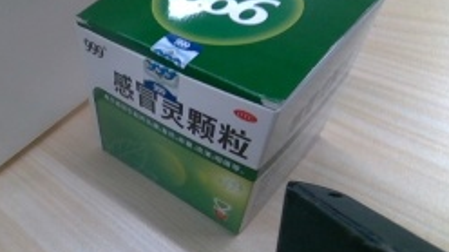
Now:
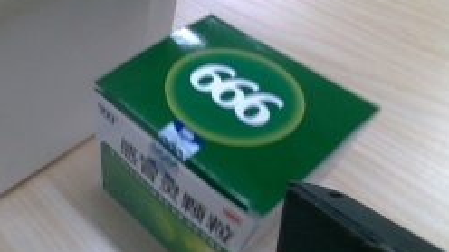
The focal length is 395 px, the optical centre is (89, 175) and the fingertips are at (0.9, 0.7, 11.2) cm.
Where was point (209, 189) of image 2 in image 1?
[215, 89]
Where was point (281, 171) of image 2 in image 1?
[290, 60]
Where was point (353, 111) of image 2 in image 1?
out of view
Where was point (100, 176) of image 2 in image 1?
[98, 138]
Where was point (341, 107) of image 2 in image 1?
out of view
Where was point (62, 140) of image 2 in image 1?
[54, 104]
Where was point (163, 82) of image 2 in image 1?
[150, 4]
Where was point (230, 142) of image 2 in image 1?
[229, 43]
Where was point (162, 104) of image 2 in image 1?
[151, 23]
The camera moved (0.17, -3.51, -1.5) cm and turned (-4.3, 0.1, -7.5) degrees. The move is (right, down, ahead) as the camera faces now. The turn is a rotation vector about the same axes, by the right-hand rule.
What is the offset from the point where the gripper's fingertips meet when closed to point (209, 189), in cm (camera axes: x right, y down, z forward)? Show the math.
Match in image 1: (215, 89)
Lens distortion: small
Corrected for the turn = (215, 89) rotated by (4.3, -0.1, 7.5) degrees = (229, 75)
Parallax in y = 75 − 189 = -114 px
Pixels from centre = 75 − 175 = -100 px
Depth = (focal length × move down − pixels from centre × move ahead) ÷ parallax = (395 × (-3.51) − (-100) × (-1.5)) ÷ (-114) = (-1386.45 − 150) ÷ (-114) = -1536.45 ÷ (-114) = 13.5 cm
Right of the camera = (x − centre x) × depth ÷ focal length = (209 − 89) × 13.5 ÷ 395 = 4.1 cm
Down from the camera = (y − centre y) × depth ÷ focal length = (189 − 175) × 13.5 ÷ 395 = 0.5 cm
From the fingertips = (right, down, depth) − fingertips = (4.1, 0.5, 13.5) − (0.9, 0.7, 11.2) = (3.2, -0.2, 2.3) cm
Is that point where the fingertips would close? no
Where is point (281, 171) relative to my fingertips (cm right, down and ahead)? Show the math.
Match in image 1: (290, 60)
Lens distortion: small
Corrected for the turn = (290, 60) rotated by (4.3, -0.1, 7.5) degrees = (309, 55)
Parallax in y = 55 − 171 = -116 px
Pixels from centre = 55 − 175 = -120 px
Depth = (focal length × move down − pixels from centre × move ahead) ÷ parallax = (395 × (-3.51) − (-120) × (-1.5)) ÷ (-116) = (-1386.45 − 180) ÷ (-116) = -1566.45 ÷ (-116) = 13.5 cm
Right of the camera = (x − centre x) × depth ÷ focal length = (281 − 89) × 13.5 ÷ 395 = 6.6 cm
Down from the camera = (y − centre y) × depth ÷ focal length = (171 − 175) × 13.5 ÷ 395 = -0.1 cm
From the fingertips = (right, down, depth) − fingertips = (6.6, -0.1, 13.5) − (0.9, 0.7, 11.2) = (5.7, -0.8, 2.3) cm
Is that point where the fingertips would close? no
